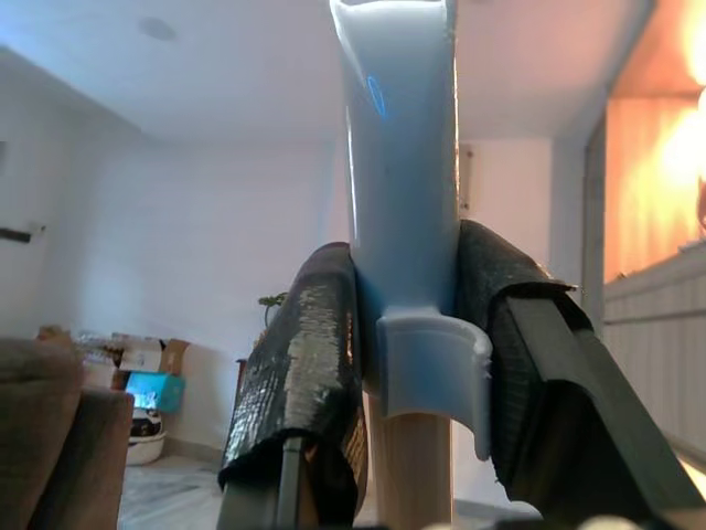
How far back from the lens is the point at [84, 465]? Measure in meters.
0.874 meters.
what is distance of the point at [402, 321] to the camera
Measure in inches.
2.9 inches.
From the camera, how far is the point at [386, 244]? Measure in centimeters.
7.7 centimeters.
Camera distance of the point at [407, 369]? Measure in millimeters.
76 millimeters.
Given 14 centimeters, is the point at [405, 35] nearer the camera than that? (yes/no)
Yes.
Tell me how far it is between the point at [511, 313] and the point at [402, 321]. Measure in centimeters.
1.8 centimeters.
